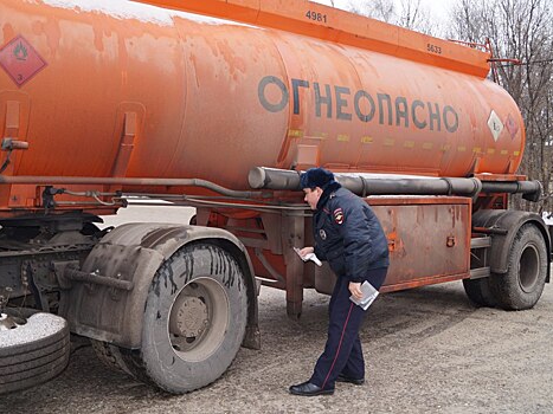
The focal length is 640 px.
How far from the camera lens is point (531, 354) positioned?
19.5 ft

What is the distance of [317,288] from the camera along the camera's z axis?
570 cm

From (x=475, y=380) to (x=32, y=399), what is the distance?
3.32 m

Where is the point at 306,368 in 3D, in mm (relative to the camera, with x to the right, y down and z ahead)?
(244, 1335, 5317)

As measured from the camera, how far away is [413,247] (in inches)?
254

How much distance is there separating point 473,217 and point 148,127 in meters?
5.06

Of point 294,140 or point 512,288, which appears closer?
point 294,140

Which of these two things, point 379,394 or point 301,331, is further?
point 301,331

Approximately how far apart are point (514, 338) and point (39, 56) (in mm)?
5177

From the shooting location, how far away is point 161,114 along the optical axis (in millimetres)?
4706

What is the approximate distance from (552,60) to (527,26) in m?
1.43

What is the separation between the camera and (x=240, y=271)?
196 inches

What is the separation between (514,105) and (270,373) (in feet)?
18.4

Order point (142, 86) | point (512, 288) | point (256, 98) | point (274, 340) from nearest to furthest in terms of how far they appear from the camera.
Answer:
1. point (142, 86)
2. point (256, 98)
3. point (274, 340)
4. point (512, 288)

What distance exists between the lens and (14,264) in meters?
4.31

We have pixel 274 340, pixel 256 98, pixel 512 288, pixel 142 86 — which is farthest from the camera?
pixel 512 288

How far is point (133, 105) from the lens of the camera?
14.8 feet

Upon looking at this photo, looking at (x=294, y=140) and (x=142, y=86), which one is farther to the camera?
(x=294, y=140)

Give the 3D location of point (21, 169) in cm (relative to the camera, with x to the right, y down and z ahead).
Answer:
(-168, -25, 418)

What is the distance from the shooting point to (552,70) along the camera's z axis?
73.6 feet

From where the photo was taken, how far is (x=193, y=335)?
4649mm

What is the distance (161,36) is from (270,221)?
6.56 feet

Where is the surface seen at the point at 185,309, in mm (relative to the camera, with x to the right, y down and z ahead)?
(-654, 734, 4581)
